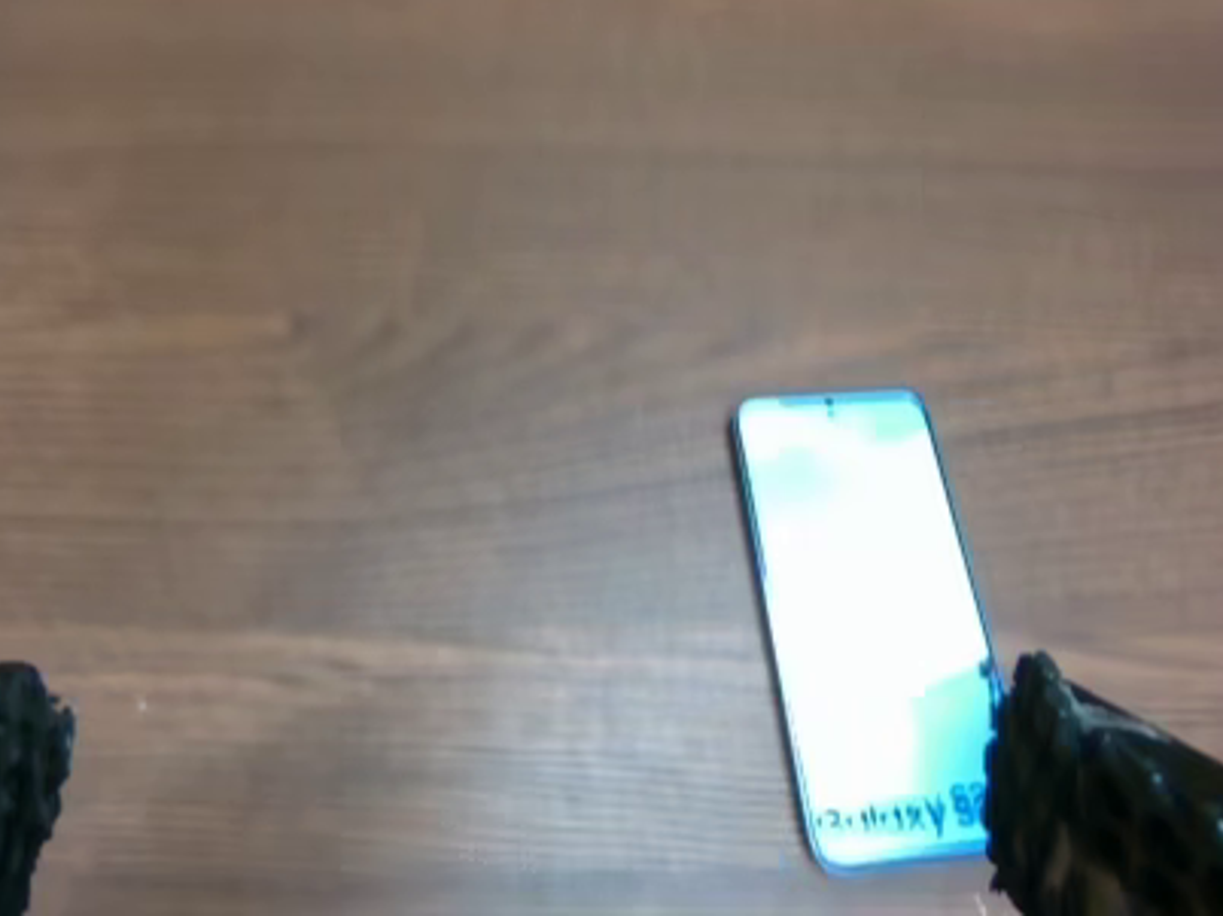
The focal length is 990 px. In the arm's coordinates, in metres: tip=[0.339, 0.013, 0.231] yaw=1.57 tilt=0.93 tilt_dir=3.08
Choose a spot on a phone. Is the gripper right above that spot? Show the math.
Phone: pixel (883, 655)
Spot straight below the gripper: (471, 824)
Offset right in the picture ≈ 0.137 m
Offset up in the picture ≈ 0.052 m
Picture right, in the arm's axes = (cos(yaw), sin(yaw)) = (cos(1.57), sin(1.57)) = (0.001, 1.000)
Picture up, in the arm's axes = (-sin(yaw), cos(yaw)) = (-1.000, 0.001)
Move = offset right · picture right + offset up · picture up = 0.137 · (0.001, 1.000) + 0.052 · (-1.000, 0.001) = (-0.052, 0.137) m
New position = tip + move = (0.339, 0.013) + (-0.052, 0.137) = (0.287, 0.150) m
Length of the move = √((-0.052)² + 0.137²) = 0.147 m
Lined up (within 0.02 m)? 0.147 ≥ 0.02, so no
